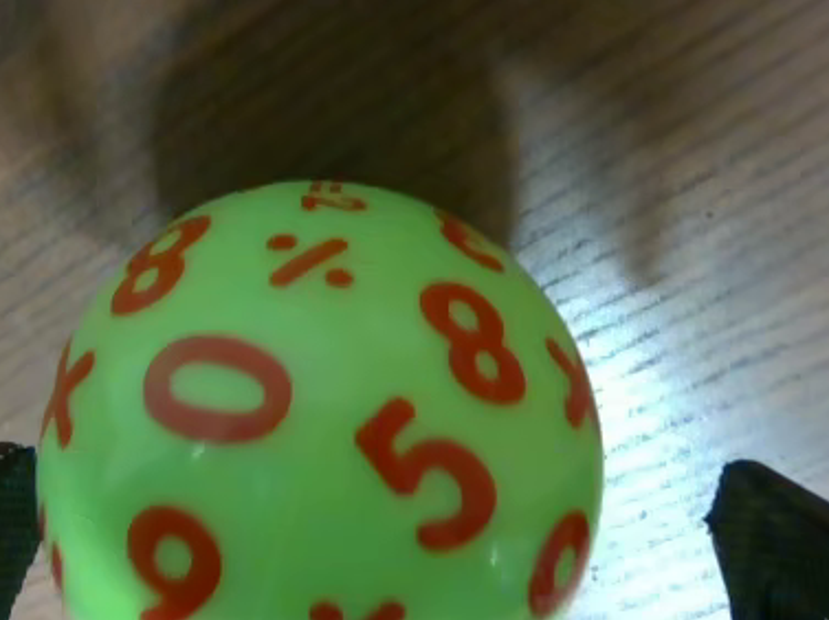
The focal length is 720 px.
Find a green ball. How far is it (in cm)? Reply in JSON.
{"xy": [322, 467], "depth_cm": 5.9}
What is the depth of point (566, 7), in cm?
9.5
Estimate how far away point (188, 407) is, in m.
0.062
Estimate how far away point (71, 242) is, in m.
0.120
